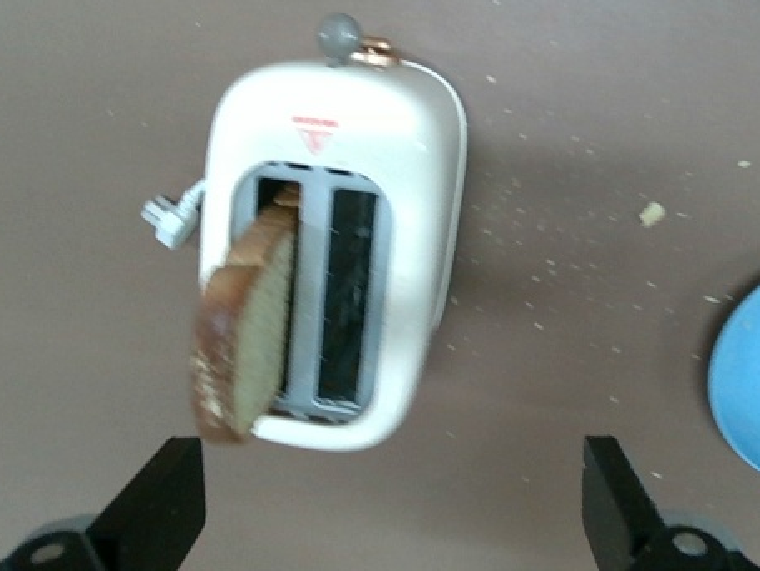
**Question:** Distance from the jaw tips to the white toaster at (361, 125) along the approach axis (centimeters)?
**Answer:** Roughly 17.0 cm.

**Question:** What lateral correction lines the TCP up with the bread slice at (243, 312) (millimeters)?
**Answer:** Left 77 mm.

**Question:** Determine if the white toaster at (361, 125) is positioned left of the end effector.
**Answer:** Yes.

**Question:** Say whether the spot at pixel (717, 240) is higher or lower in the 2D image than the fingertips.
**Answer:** Higher.

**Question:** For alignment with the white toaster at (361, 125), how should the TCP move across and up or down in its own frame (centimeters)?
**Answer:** Left 2.8 cm / up 8.9 cm.

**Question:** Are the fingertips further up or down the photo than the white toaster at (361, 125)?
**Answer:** Down.

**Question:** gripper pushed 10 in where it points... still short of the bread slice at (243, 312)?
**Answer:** No.

